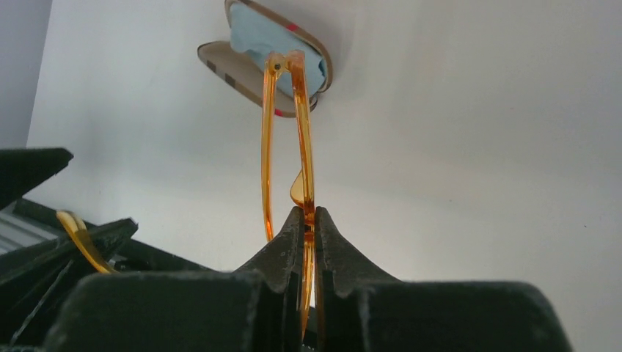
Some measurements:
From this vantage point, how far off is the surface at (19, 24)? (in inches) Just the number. 23.2
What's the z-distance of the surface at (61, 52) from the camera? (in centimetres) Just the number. 55.7
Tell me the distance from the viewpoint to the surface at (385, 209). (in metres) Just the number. 0.310
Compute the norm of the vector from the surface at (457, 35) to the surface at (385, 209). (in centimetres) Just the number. 17.8
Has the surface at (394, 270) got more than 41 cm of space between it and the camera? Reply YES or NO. NO
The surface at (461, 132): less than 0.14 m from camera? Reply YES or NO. NO
